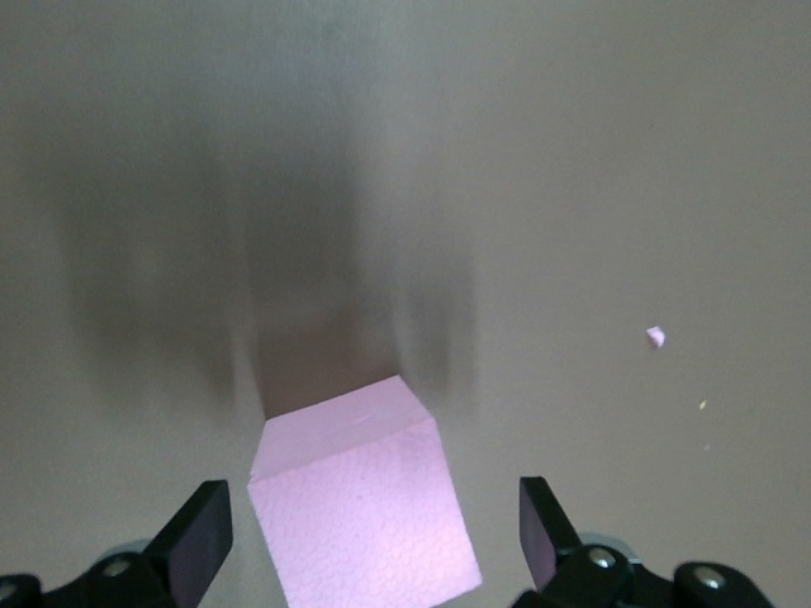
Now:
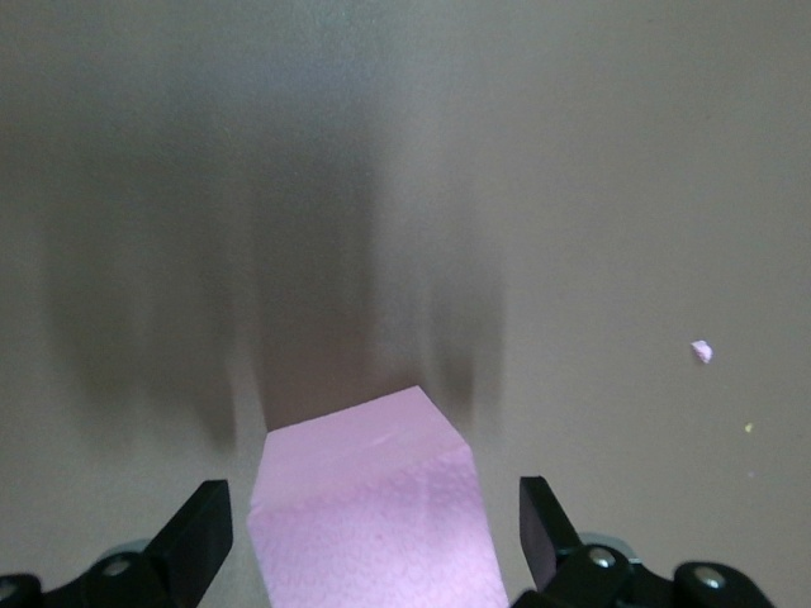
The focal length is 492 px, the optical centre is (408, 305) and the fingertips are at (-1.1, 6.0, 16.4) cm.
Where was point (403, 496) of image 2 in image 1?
[379, 462]
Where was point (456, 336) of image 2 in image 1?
[432, 331]
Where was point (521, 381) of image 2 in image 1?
[491, 369]
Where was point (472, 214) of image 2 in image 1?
[444, 216]
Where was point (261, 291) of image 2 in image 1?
[256, 291]
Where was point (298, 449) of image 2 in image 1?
[291, 430]
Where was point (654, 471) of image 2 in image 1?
[616, 448]
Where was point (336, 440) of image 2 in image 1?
[324, 422]
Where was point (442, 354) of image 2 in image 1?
[420, 347]
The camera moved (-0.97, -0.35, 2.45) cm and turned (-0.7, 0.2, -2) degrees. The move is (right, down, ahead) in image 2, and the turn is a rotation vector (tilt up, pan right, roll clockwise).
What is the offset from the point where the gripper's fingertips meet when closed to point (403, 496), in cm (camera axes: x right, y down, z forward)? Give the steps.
In image 1: (379, 462)
Lens distortion: small
Without the rotation = (379, 462) rotated by (0.7, -0.2, 2) degrees = (372, 454)
Parallax in y = 454 - 496 = -42 px
Pixels from centre = 454 - 305 = 149 px
Depth = (focal length × move down - pixels from centre × move ahead) / parallax = (492 × (-0.35) - 149 × 2.45) / (-42) = (-172.2 - 365.05) / (-42) = -537.25 / (-42) = 12.8 cm
Right of the camera = (x - centre x) × depth / focal length = (403 - 408) × 12.8 / 492 = -0.1 cm
Down from the camera = (y - centre y) × depth / focal length = (496 - 305) × 12.8 / 492 = 5.0 cm
Offset = (right, down, depth) - fingertips = (-0.1, 5.0, 12.8) - (-1.1, 6.0, 16.4) = (1.0, -1.0, -3.6) cm
If I closed now, would that point be between the fingertips? maybe
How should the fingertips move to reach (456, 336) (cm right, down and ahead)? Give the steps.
In image 1: (432, 331)
Lens distortion: small
Without the rotation = (432, 331) rotated by (0.7, -0.2, 2) degrees = (429, 326)
Parallax in x = 429 - 456 = -27 px
Pixels from centre = 429 - 408 = 21 px
Depth = (focal length × move right - pixels from centre × move ahead) / parallax = (492 × (-0.97) - 21 × 2.45) / (-27) = (-477.24 - 51.45) / (-27) = -528.69 / (-27) = 19.6 cm
Right of the camera = (x - centre x) × depth / focal length = (456 - 408) × 19.6 / 492 = 1.9 cm
Down from the camera = (y - centre y) × depth / focal length = (336 - 305) × 19.6 / 492 = 1.2 cm
Offset = (right, down, depth) - fingertips = (1.9, 1.2, 19.6) - (-1.1, 6.0, 16.4) = (3.0, -4.8, 3.2) cm
If I closed now, would that point be between the fingertips? no
